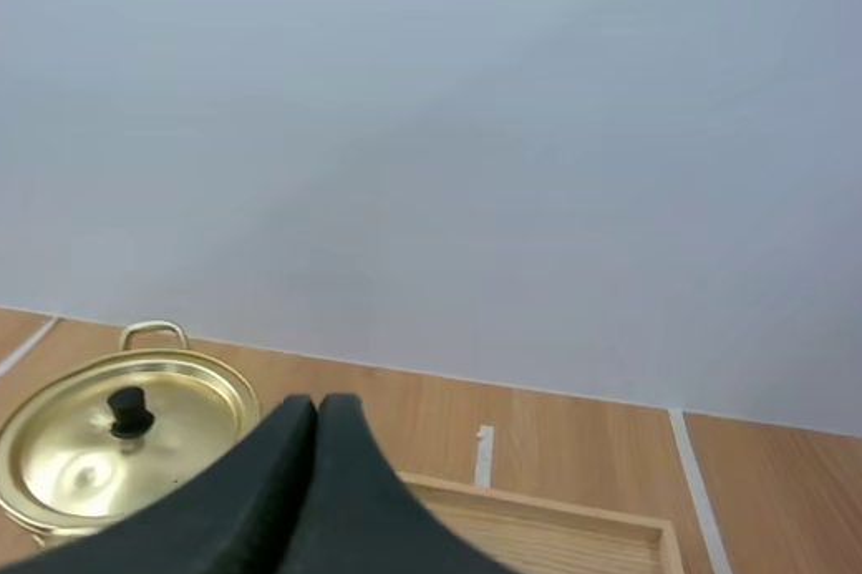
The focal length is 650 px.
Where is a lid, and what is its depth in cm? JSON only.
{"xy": [141, 418], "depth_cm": 41.8}
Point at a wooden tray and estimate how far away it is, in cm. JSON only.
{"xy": [605, 568], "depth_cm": 41.8}
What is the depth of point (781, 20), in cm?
42.2
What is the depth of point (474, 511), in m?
0.455
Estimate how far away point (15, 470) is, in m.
0.396
